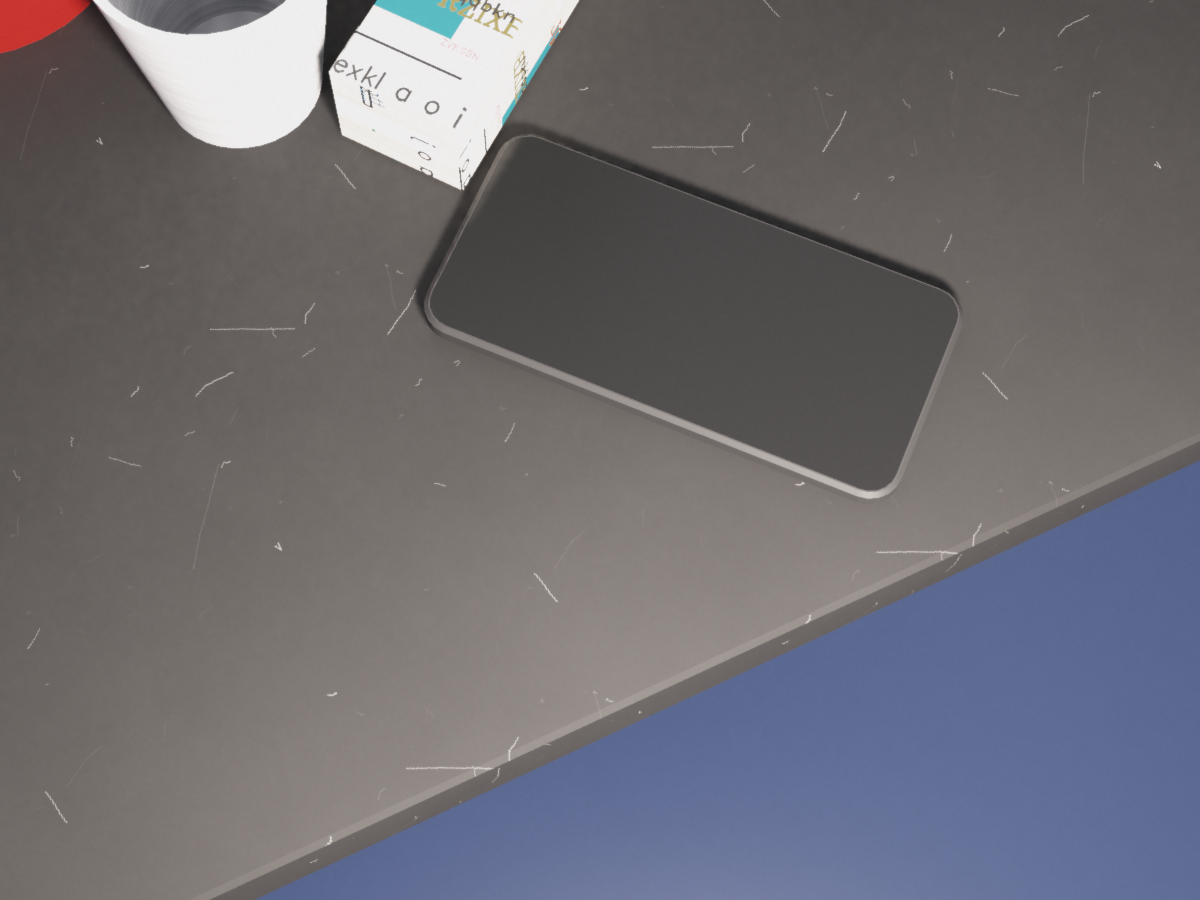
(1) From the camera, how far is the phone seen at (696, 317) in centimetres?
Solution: 64.0 centimetres
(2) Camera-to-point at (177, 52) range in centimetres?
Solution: 59.9 centimetres
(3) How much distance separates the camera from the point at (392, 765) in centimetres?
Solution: 59.4 centimetres
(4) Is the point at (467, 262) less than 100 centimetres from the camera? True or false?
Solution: true
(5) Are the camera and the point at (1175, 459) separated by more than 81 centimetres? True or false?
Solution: false
